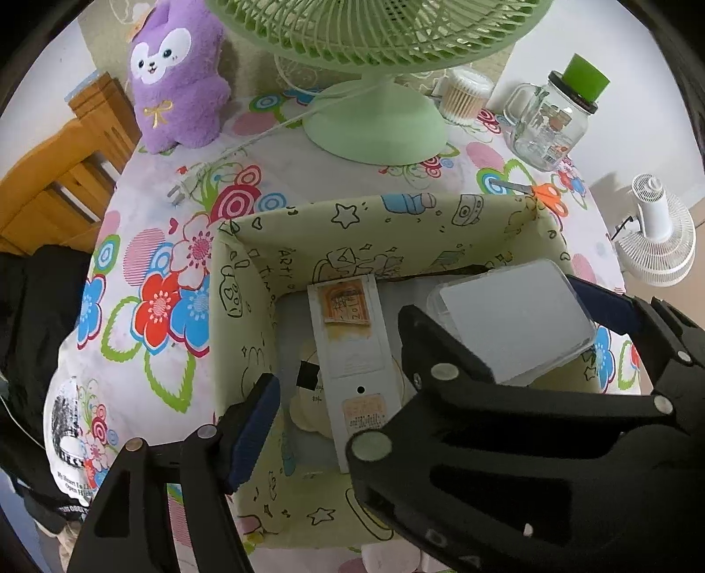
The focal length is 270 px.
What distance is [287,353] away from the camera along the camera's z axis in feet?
0.612

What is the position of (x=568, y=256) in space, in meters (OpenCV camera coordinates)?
(0.130, -0.031, 0.125)

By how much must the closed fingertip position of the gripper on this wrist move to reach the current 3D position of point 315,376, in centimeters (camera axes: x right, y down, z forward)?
(-2.7, 1.2, 4.7)

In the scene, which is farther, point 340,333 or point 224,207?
point 224,207

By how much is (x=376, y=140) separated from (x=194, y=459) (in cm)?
29.6

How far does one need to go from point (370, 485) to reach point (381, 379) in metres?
0.109

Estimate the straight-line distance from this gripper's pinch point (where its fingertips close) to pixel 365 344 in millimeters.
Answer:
34

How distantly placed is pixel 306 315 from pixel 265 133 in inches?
9.07

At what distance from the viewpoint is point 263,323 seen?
15.5cm

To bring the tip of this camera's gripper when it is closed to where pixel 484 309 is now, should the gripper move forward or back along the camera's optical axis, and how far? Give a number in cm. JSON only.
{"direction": "back", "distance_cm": 1.8}

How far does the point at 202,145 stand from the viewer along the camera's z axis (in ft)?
0.822

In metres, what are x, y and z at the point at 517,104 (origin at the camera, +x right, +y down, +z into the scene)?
(0.220, -0.275, 0.239)

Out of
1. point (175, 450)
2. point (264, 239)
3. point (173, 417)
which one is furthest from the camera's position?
point (173, 417)

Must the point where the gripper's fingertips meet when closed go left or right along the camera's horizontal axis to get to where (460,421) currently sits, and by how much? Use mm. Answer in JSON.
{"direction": "right", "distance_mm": 25}

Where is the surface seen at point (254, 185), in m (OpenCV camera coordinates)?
(-0.100, -0.122, 0.238)

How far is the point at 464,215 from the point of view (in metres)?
0.133

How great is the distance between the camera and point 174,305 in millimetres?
201

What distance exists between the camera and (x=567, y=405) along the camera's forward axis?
0.046 m

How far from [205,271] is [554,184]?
44.7cm

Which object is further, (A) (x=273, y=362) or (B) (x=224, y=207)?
(B) (x=224, y=207)

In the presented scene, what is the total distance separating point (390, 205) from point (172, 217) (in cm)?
23.4

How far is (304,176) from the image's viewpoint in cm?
24.4

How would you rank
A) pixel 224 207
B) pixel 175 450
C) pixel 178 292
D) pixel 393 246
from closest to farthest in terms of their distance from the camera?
pixel 175 450
pixel 393 246
pixel 178 292
pixel 224 207

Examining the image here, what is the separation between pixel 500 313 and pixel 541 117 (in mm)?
306

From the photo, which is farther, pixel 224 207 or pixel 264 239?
pixel 224 207

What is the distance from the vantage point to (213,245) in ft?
0.370

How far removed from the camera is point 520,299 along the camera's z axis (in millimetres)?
112
